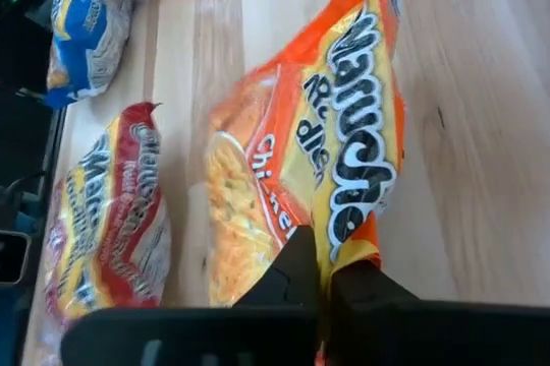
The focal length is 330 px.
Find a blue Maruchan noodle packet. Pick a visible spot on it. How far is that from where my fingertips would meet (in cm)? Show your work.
Where the fingertips would meet: at (309, 241), depth ≈ 10.9 cm
Blue Maruchan noodle packet: at (91, 21), depth ≈ 24.5 cm
Ahead = object depth − fingertip depth = 24.5 − 10.9 = 13.6 cm
Right of the fingertips ≈ -15.1 cm
Down from the fingertips ≈ -14.2 cm
Total distance = √(ahead² + right² + down²) = √(13.6² + (-15.1)² + (-14.2)²) = 24.8 cm
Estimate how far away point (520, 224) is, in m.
0.11
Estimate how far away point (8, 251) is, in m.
0.27
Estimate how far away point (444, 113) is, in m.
0.14
